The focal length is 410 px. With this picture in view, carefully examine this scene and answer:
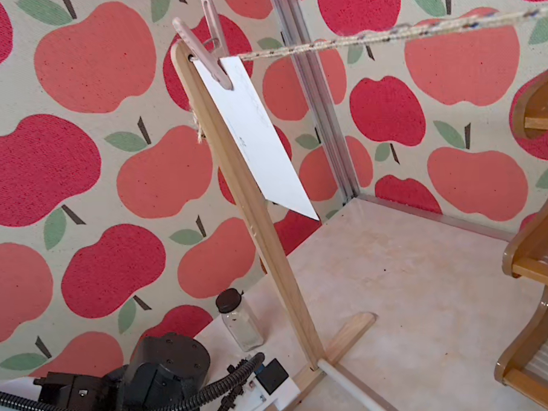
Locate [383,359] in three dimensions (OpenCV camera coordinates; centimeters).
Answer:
(16.2, 21.2, 57.6)

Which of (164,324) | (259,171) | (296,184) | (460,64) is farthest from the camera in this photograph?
(164,324)

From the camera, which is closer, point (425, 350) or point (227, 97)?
point (227, 97)

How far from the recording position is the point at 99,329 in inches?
30.10

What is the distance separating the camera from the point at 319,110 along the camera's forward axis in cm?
91.8

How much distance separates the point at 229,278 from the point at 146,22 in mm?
485

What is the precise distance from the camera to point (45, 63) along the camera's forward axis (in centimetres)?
64.9

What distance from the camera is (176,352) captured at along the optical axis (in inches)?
15.26

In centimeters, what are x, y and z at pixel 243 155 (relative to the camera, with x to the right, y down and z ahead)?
(-3.0, -4.5, 41.2)

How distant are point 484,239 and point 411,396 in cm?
30.5

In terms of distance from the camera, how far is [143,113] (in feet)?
2.422

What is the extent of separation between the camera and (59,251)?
2.314ft

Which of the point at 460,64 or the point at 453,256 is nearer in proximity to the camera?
the point at 460,64

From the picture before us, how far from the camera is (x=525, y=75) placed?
55.6 cm

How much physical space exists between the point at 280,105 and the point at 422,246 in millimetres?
401

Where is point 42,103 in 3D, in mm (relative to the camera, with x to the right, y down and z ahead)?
(-357, -144, 656)

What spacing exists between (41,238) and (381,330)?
577mm

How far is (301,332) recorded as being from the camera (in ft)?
1.803

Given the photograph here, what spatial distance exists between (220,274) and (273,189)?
518mm

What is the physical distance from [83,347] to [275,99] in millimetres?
596

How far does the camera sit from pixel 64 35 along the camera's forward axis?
2.152 ft

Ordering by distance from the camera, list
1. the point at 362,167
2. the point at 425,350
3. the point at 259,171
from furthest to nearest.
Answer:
1. the point at 362,167
2. the point at 425,350
3. the point at 259,171

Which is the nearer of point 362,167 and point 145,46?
point 145,46
